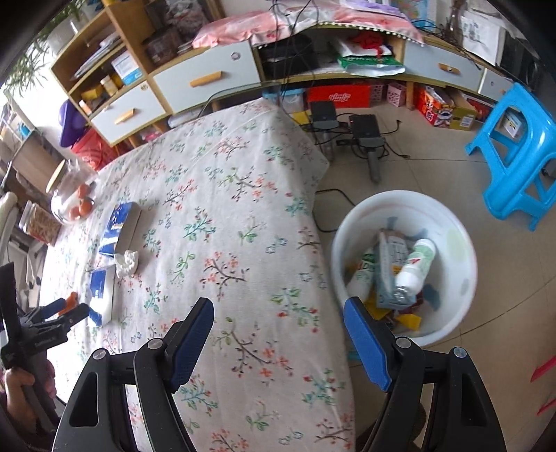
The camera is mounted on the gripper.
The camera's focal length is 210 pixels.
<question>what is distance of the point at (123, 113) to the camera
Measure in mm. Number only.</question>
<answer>591</answer>
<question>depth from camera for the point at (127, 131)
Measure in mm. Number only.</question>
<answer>682</answer>
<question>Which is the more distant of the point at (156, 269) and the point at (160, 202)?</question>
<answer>point at (160, 202)</answer>
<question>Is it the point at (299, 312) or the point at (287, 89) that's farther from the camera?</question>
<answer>point at (287, 89)</answer>
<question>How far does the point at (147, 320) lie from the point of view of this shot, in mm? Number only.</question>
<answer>221</answer>
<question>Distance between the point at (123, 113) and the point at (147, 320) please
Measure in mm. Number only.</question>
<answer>888</answer>
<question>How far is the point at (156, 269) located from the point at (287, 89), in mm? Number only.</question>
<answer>805</answer>
